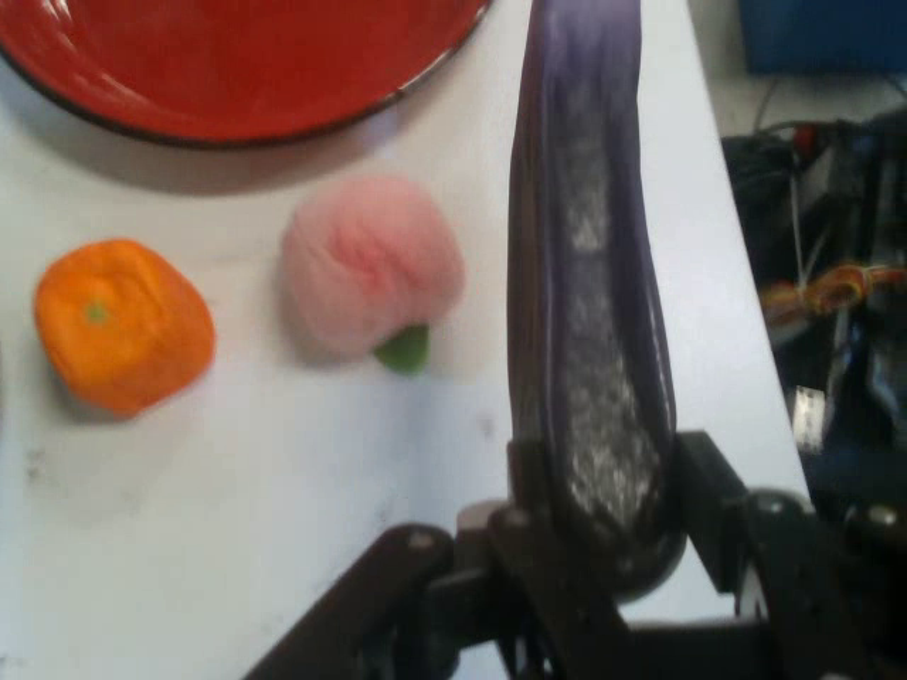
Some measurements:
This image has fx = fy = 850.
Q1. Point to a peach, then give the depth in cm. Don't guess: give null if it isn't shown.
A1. column 372, row 276, 31 centimeters

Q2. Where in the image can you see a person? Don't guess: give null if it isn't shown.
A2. null

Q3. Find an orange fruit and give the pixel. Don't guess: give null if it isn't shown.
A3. column 122, row 323

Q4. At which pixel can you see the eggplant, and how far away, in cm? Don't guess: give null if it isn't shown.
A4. column 581, row 313, 18 centimeters

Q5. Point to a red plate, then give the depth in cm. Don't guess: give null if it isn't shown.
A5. column 214, row 72, 38 centimeters

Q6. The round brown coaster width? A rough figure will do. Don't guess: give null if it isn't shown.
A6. null

